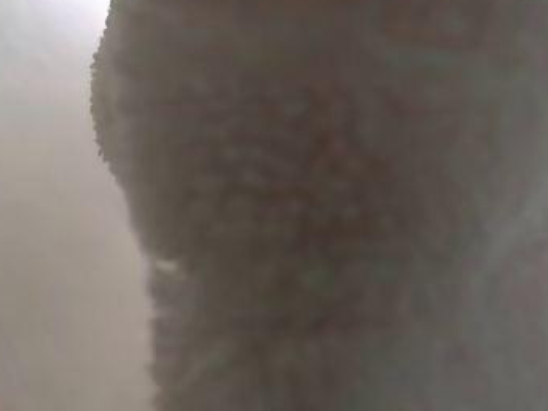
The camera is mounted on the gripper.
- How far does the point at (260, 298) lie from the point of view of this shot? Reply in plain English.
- The camera sees the point at (260, 298) at a depth of 0.053m.
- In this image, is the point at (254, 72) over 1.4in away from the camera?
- Yep
